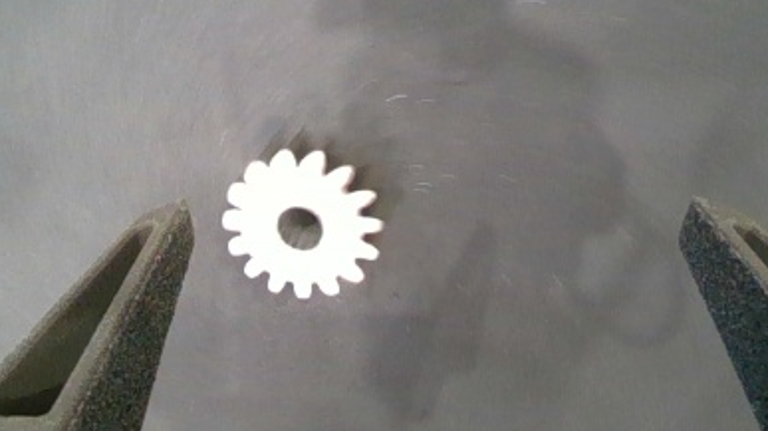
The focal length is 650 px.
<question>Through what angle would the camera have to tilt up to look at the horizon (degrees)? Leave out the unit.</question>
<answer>68</answer>
